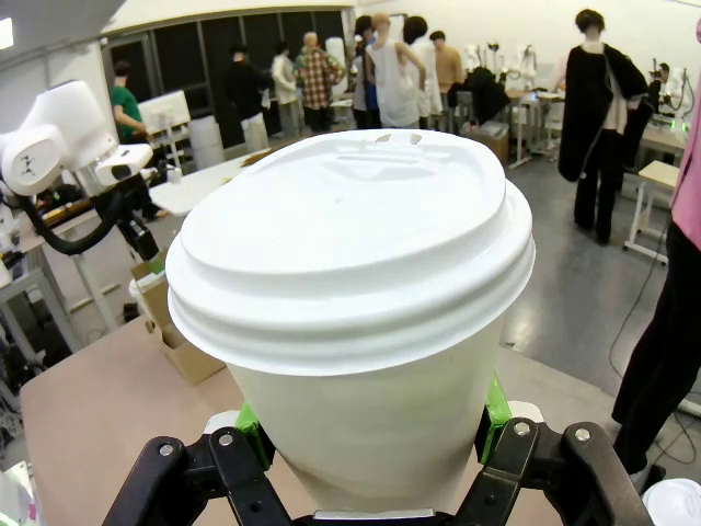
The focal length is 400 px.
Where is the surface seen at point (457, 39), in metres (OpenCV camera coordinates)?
(1.396, -3.051, 4.500)

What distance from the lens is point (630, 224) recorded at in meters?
2.77

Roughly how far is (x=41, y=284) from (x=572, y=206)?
3.92 meters

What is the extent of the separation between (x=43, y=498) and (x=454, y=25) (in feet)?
18.71

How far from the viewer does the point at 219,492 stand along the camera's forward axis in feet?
0.30

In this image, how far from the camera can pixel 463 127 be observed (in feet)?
14.06

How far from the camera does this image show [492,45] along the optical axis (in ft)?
13.89

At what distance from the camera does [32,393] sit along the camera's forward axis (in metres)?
0.66

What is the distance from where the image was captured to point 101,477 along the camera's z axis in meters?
0.49

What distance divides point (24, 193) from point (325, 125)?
414.4 cm

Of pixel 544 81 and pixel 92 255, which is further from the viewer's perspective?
pixel 544 81

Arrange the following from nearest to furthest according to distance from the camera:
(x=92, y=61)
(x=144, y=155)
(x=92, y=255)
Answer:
(x=144, y=155) < (x=92, y=255) < (x=92, y=61)

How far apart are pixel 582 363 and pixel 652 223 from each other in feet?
6.65

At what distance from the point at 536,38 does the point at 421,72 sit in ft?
7.30

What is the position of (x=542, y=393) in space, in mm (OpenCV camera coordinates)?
(842, 533, 1560)

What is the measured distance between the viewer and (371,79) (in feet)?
9.92

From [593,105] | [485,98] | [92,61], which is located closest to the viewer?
[593,105]

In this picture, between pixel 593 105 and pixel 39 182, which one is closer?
pixel 39 182

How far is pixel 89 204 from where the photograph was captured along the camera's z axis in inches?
69.59

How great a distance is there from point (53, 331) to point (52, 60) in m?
4.58

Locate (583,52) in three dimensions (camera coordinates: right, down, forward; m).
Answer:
(1.557, -1.477, 2.059)

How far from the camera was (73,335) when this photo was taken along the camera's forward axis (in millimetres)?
1754

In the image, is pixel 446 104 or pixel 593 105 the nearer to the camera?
pixel 593 105
